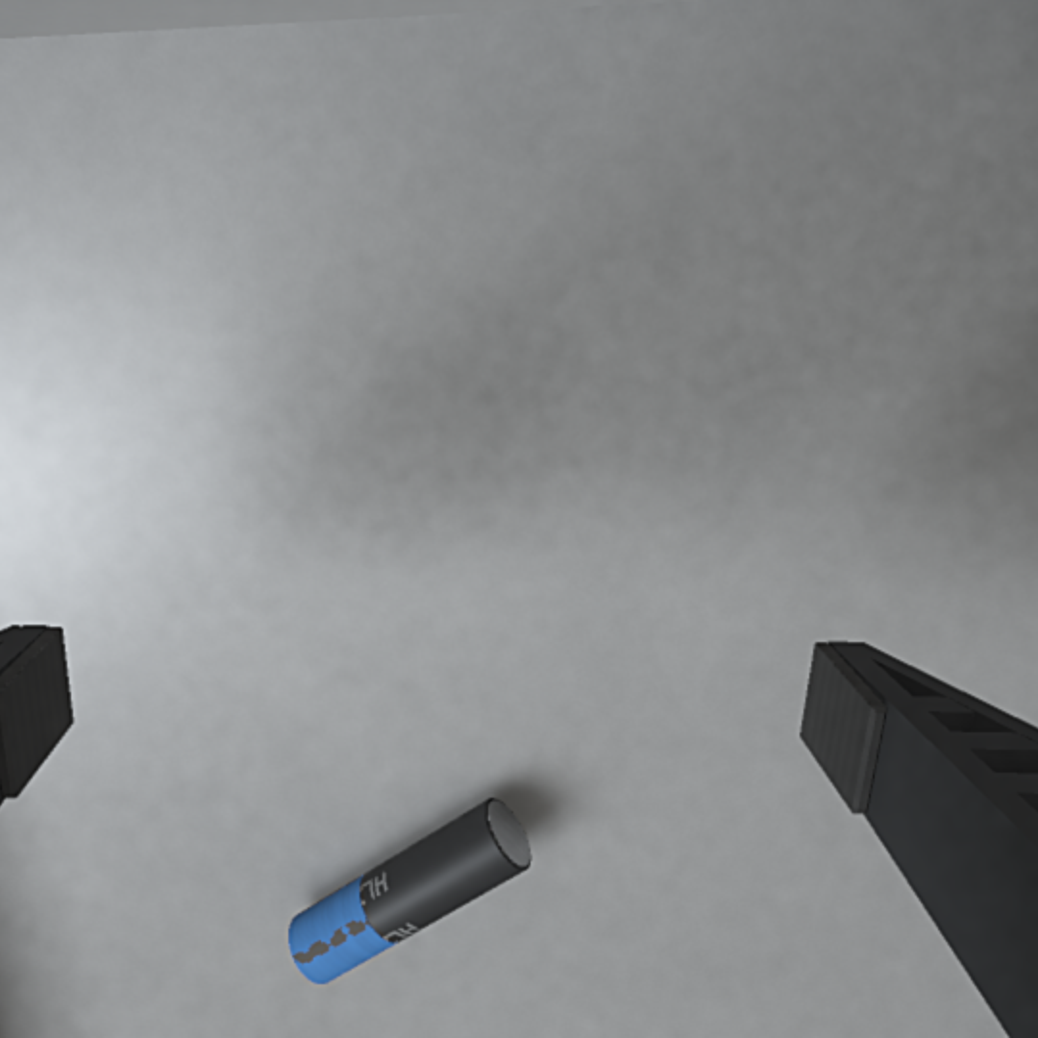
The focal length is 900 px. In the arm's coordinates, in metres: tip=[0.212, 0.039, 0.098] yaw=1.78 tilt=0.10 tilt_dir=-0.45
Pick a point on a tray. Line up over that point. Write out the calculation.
Tray: at (452, 473)
Spot straight below the gripper: (455, 561)
Offset right in the picture ≈ -0.001 m
Offset up in the picture ≈ 0.016 m
Picture right, in the arm's axes = (cos(yaw), sin(yaw)) = (cos(1.78), sin(1.78)) = (-0.208, 0.978)
Picture up, in the arm's axes = (-sin(yaw), cos(yaw)) = (-0.978, -0.208)
Move = offset right × picture right + offset up × picture up = -0.001 × (-0.208, 0.978) + 0.016 × (-0.978, -0.208) = (-0.015, -0.004) m
Goal = tip + move = (0.212, 0.039) + (-0.015, -0.004) = (0.197, 0.035) m
Length of the move = √((-0.015)² + (-0.004)²) = 0.016 m
Lined up to begin with (within 0.02 m)? 0.016 < 0.02, so yes
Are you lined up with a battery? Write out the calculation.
Battery: at (410, 890)
Spot straight below the gripper: (455, 561)
Offset right in the picture ≈ -0.007 m
Offset up in the picture ≈ -0.061 m
Picture right, in the arm's axes = (cos(yaw), sin(yaw)) = (cos(1.78), sin(1.78)) = (-0.208, 0.978)
Picture up, in the arm's axes = (-sin(yaw), cos(yaw)) = (-0.978, -0.208)
Move = offset right × picture right + offset up × picture up = -0.007 × (-0.208, 0.978) + (-0.061) × (-0.978, -0.208) = (0.061, 0.006) m
Goal = tip + move = (0.212, 0.039) + (0.061, 0.006) = (0.273, 0.045) m
Length of the move = √(0.061² + 0.006²) = 0.061 m
Lined up (within 0.02 m)? 0.061 ≥ 0.02, so no
